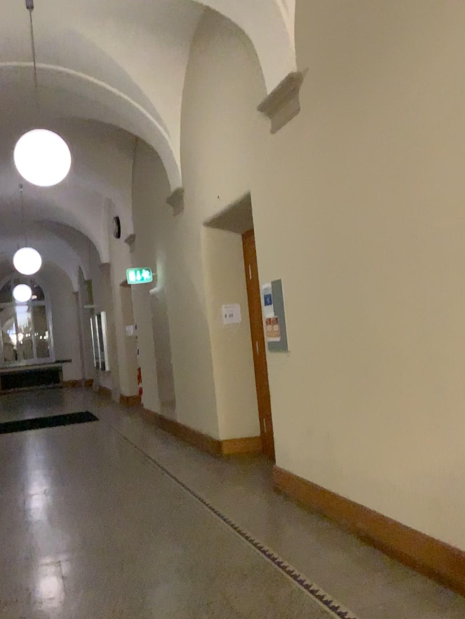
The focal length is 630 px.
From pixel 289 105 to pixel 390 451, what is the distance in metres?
2.62

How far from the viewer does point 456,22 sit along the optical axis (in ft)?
9.75

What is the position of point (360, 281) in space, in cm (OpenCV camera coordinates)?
(81, -18, 400)

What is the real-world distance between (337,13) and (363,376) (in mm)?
2325

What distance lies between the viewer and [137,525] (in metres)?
4.87

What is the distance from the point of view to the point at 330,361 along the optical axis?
176 inches

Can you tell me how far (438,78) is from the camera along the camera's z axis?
3116 mm

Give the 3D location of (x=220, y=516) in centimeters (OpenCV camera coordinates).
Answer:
(-9, 161, 491)

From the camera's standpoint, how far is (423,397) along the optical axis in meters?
3.46

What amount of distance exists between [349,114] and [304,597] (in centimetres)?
284

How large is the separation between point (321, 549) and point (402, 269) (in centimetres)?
187

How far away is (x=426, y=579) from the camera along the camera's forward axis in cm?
340

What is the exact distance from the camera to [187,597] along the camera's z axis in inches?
139

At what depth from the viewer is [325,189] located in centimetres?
433

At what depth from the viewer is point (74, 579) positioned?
3939 mm

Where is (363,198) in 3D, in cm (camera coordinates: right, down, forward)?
(81, -69, 387)
